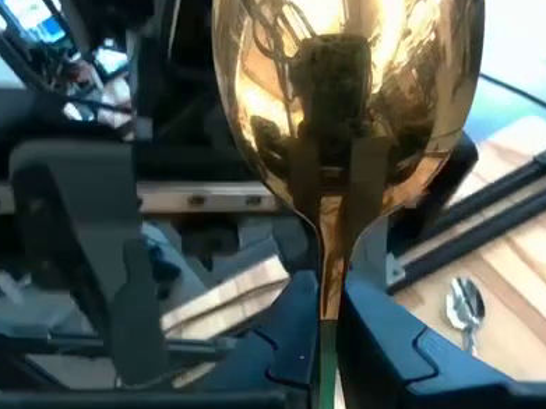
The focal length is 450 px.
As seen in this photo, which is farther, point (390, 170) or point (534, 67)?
point (534, 67)

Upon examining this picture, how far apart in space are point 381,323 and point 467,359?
0.015m

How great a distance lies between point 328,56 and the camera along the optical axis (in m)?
0.080

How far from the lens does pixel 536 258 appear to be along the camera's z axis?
520 millimetres

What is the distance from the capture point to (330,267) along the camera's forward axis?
0.092m

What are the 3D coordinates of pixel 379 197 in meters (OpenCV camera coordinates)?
(0.021, -0.001, 0.088)

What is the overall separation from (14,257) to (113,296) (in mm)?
53

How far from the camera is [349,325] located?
83mm

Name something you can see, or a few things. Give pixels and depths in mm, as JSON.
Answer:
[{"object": "gold spoon", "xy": [345, 103], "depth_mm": 82}]

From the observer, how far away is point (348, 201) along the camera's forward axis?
0.287 ft

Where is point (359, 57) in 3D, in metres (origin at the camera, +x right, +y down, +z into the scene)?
(0.015, -0.026, 0.080)

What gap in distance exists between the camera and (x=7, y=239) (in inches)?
5.54

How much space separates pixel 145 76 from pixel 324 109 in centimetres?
8.8

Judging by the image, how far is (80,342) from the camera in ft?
1.640

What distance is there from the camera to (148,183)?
143 mm

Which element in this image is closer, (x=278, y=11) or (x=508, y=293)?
(x=278, y=11)

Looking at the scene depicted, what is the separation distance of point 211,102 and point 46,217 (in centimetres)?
5.9

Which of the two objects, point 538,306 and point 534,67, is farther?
point 534,67
